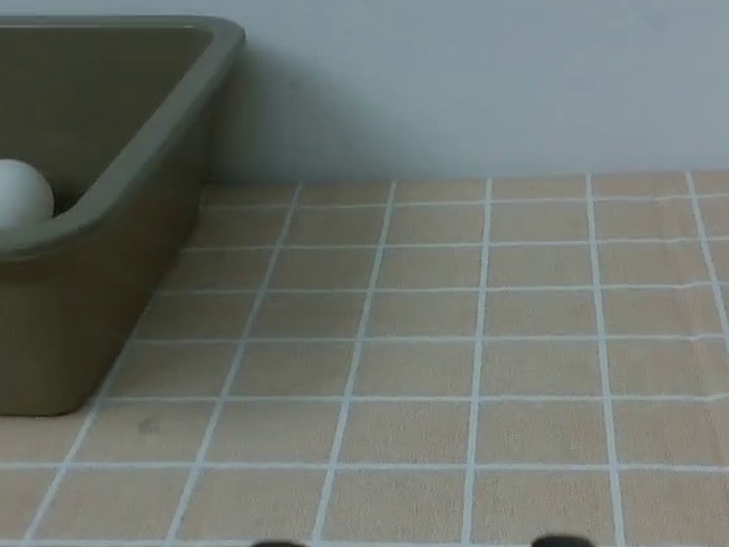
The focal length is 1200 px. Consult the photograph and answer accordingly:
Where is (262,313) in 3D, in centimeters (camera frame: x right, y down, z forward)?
(-4.3, 1.7, 50.6)

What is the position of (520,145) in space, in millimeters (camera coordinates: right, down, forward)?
(78, -64, 598)

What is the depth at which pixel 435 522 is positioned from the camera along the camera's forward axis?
1.248ft

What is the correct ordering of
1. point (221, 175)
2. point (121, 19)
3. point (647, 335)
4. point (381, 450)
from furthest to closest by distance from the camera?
point (221, 175) > point (121, 19) > point (647, 335) > point (381, 450)

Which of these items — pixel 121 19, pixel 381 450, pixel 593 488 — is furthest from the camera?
pixel 121 19

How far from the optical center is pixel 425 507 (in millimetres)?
388

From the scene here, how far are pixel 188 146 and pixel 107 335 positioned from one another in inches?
4.18

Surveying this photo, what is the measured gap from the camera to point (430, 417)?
0.43 m

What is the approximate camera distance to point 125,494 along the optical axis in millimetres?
407

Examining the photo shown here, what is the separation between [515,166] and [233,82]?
0.15 metres

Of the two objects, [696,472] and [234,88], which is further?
[234,88]

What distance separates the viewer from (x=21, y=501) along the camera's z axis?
409mm

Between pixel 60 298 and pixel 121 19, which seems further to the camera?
pixel 121 19

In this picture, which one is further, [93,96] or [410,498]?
[93,96]

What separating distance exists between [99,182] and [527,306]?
0.602 ft

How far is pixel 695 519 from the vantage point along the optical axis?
37.1 cm

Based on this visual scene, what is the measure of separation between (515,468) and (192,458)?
0.11 metres

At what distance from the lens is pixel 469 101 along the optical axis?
1.928 ft

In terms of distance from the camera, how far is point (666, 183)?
58.2 centimetres

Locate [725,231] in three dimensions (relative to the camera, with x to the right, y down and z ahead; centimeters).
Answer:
(16.1, -1.9, 53.6)

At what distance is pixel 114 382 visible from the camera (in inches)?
18.46

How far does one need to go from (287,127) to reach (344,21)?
0.208 feet

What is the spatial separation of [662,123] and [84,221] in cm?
31.1
